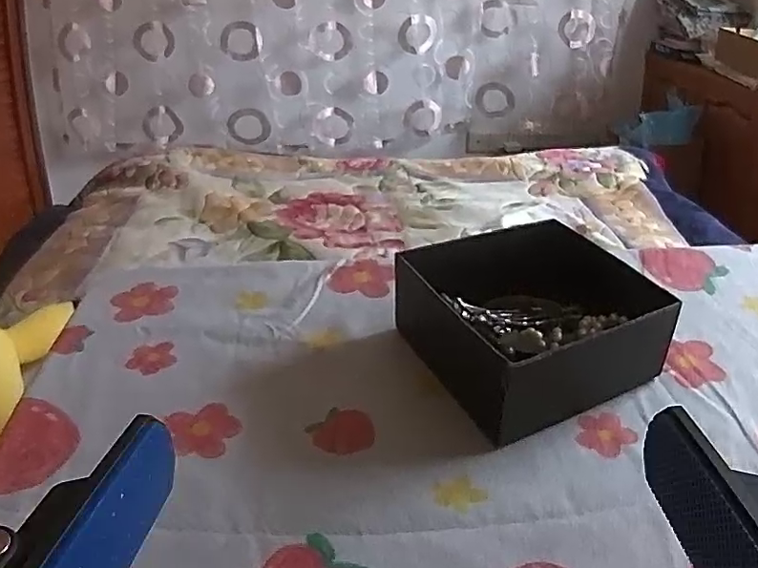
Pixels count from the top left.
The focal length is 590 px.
Am I right that the black box at 541,259 is wider than 75 mm? Yes or no?
yes
depth from camera for the black box at 541,259
roughly 398 mm
